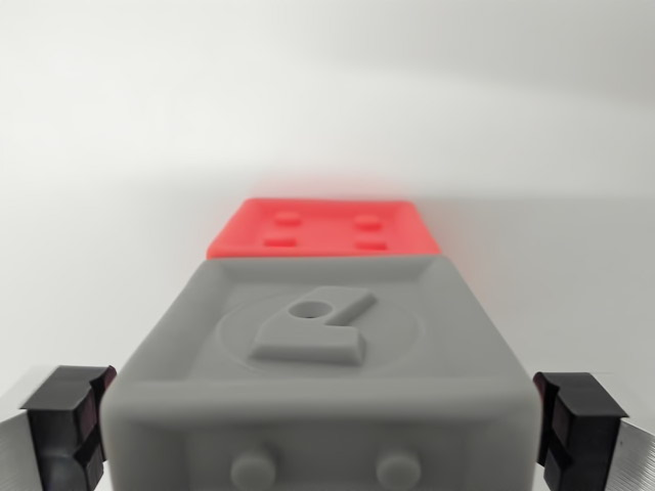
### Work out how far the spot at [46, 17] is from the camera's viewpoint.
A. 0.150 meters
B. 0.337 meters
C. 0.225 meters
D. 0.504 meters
A. 0.150 meters

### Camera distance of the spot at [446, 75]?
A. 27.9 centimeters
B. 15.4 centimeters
B. 15.4 centimeters

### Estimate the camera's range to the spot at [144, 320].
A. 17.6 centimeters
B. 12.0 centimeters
A. 17.6 centimeters

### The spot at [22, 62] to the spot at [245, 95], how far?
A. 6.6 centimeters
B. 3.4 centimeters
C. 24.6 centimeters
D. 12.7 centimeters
A. 6.6 centimeters

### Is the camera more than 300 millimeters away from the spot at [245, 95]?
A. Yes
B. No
B. No

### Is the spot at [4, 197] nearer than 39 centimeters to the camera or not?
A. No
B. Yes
B. Yes

